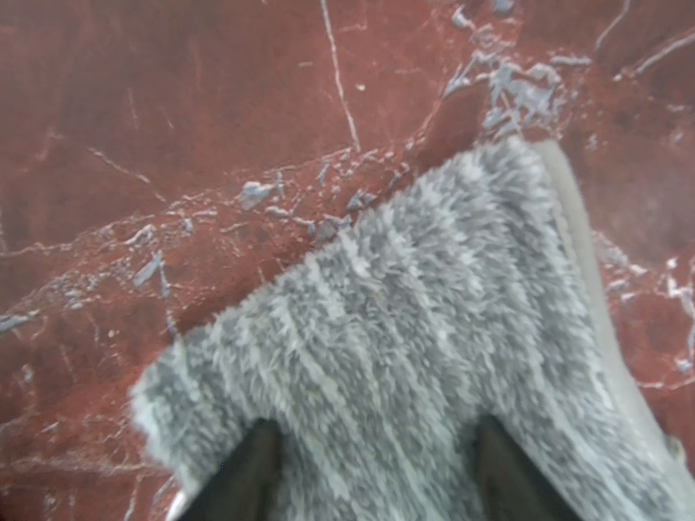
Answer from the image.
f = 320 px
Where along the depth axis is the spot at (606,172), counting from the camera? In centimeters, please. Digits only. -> 9.1
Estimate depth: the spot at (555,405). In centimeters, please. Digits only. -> 8.8
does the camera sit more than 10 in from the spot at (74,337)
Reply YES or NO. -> NO
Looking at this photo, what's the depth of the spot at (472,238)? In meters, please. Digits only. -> 0.090
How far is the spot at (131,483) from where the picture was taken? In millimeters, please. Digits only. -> 119
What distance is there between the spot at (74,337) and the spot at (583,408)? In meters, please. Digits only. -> 0.159
